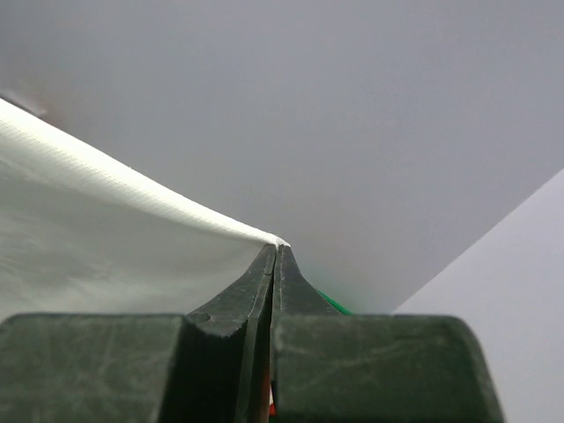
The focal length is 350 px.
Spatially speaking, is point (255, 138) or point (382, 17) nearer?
point (382, 17)

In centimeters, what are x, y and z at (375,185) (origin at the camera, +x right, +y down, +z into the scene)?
(17.3, -4.8, 69.2)

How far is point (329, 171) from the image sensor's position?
0.708 m

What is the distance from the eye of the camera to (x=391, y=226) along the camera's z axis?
2.401 ft

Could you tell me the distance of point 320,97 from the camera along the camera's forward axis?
2.081 ft

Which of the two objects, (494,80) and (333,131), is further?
(333,131)

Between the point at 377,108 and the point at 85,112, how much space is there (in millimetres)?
669

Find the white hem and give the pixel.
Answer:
(123, 189)

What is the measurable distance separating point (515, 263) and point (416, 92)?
322 millimetres

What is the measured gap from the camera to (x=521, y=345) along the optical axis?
458 millimetres

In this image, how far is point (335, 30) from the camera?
57.2 centimetres

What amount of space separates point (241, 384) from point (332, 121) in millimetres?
630

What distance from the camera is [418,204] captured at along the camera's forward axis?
2.248ft

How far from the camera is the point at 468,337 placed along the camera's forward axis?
0.033m

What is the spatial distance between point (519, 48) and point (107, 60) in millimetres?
759

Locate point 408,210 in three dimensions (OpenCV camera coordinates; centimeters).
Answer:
(24.1, 0.1, 69.9)

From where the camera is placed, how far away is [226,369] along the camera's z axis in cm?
5.2

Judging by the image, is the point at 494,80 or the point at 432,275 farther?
the point at 432,275
